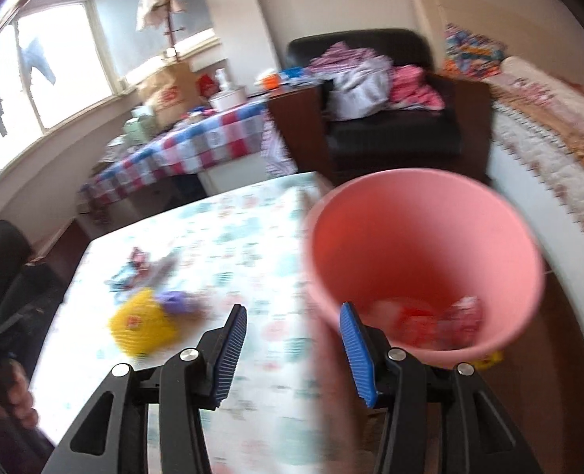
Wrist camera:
the spot at pixel [112, 325] distance from the pink bin at pixel [422, 239] (m) = 0.388
the spot at pixel [158, 111] distance from the spot at pixel [342, 131] (m) = 1.062
the spot at pixel [473, 172] distance from the spot at pixel [241, 418] (m) = 1.196
the spot at pixel [471, 143] distance from the spot at pixel [384, 284] (m) = 0.917
the pink bin at pixel [422, 239] z-depth (m) = 0.282
the spot at pixel [342, 131] camera distance (m) = 0.852
the spot at pixel [112, 325] depth from viewpoint (m) = 0.201
the spot at pixel [241, 418] depth estimate (m) = 0.146
